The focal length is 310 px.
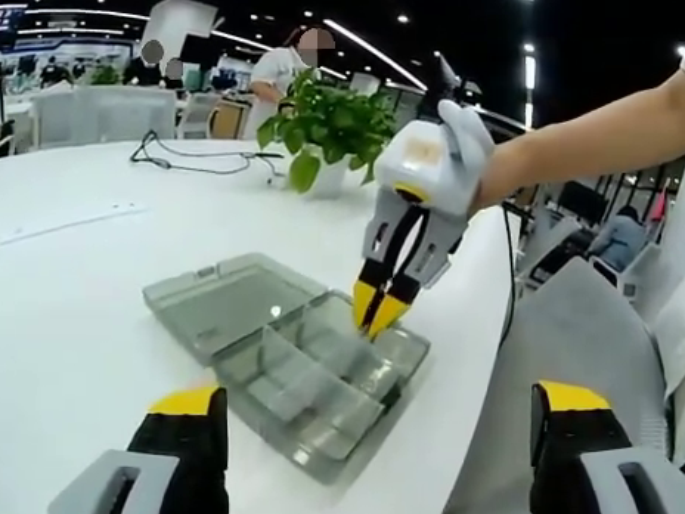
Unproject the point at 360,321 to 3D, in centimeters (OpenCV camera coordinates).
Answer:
(1.6, 5.6, 27.0)

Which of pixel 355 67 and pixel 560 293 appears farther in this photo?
pixel 355 67

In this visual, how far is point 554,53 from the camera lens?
2.703m

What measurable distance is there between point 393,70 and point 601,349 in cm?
589.7

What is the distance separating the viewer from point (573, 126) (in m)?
0.221

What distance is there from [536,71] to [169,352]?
509.1cm

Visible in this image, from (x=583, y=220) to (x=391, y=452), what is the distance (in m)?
3.404

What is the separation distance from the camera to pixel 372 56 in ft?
15.605

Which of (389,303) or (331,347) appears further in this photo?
(331,347)

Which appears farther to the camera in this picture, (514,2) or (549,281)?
(514,2)

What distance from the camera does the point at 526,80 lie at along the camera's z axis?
3.656 meters

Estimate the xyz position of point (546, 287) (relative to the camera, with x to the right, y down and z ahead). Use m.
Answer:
(0.330, 0.051, 0.426)

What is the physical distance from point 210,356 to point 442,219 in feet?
0.696

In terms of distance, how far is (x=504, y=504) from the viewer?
0.485 ft

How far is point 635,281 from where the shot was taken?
148.5 cm

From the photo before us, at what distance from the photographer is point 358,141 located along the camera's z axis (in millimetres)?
680

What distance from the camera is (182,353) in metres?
0.244
